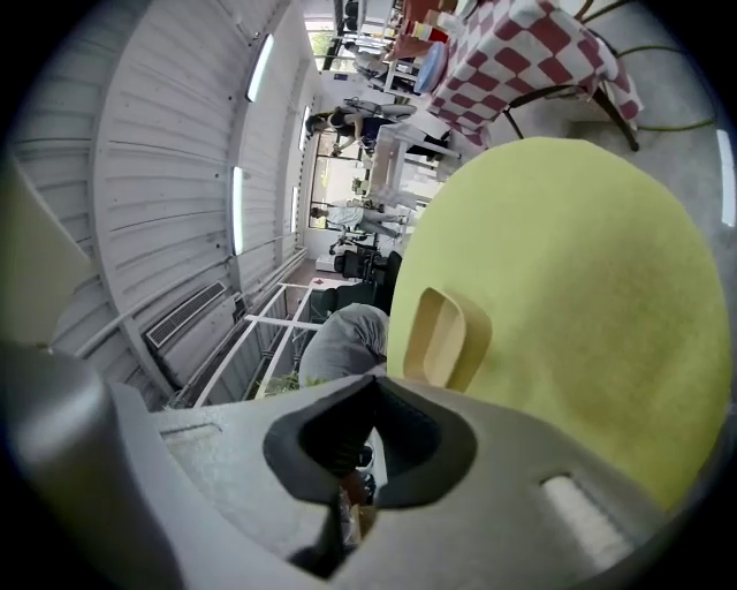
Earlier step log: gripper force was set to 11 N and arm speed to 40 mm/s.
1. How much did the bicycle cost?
The photo can't show what the bicycle cost, so I can't tell.
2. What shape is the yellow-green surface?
The yellow-green surface is rounded, roughly a circle or oval.
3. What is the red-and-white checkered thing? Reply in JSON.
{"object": "tablecloth"}
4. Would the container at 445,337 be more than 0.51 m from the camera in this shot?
No
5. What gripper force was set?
11 N
